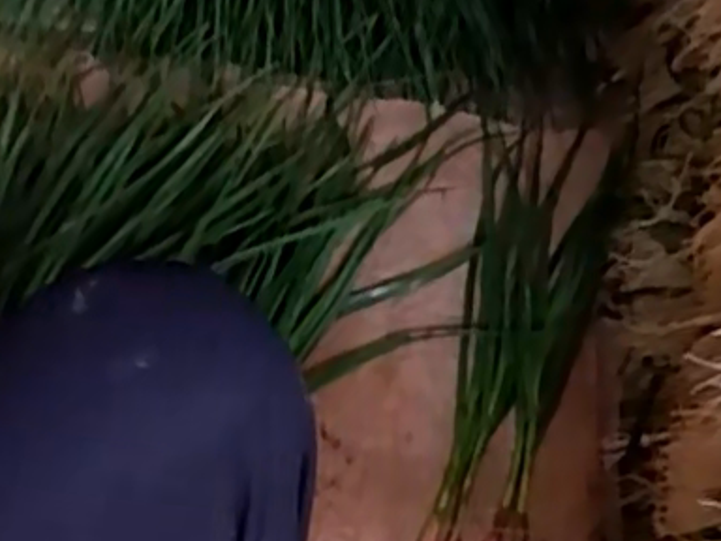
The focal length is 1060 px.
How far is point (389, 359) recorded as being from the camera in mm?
900

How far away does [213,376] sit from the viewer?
36.3 centimetres

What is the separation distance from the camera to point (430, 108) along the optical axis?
105.7 centimetres

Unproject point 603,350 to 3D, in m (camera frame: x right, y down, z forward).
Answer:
(0.209, 0.069, 0.909)

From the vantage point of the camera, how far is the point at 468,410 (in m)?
0.889

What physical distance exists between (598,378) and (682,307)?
0.123m

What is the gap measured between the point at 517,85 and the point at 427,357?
355mm

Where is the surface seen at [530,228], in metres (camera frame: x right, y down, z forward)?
(0.160, -0.039, 0.996)

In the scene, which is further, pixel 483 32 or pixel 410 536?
pixel 483 32

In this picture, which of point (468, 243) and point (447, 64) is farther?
point (447, 64)

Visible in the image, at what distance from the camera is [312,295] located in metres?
0.928

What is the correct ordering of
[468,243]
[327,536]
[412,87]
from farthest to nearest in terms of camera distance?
[412,87]
[468,243]
[327,536]

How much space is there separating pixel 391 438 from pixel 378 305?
0.133m

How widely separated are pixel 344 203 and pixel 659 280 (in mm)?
289

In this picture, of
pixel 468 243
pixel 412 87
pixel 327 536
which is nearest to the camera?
pixel 327 536

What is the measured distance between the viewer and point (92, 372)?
366mm

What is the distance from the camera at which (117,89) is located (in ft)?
3.418

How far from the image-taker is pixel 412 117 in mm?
1062

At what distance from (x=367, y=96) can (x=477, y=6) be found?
178 millimetres

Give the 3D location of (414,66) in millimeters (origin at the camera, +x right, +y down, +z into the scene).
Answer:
(53, -202, 1061)

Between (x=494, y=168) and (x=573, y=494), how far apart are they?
1.102 feet

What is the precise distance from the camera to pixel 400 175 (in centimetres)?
102.2

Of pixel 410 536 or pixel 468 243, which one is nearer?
pixel 410 536
